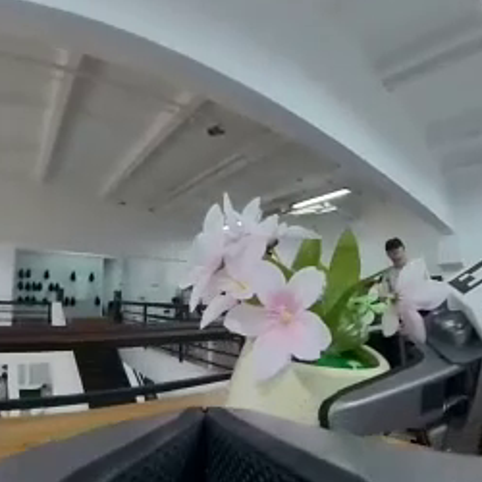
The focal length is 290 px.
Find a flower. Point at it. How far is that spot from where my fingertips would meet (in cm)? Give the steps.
Where the fingertips would meet: at (225, 401), depth: about 11.0 cm
Flower: at (284, 332), depth: about 16.4 cm
Ahead = object depth - fingertip depth = 16.4 - 11.0 = 5.4 cm
Right of the fingertips: about 3.8 cm
Down from the fingertips: about -1.5 cm
Straight-line distance = sqrt(ahead^2 + right^2 + down^2) = sqrt(5.4^2 + 3.8^2 + (-1.5)^2) = 6.8 cm
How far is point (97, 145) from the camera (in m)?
4.653
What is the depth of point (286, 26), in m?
1.740
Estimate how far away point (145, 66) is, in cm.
118.2
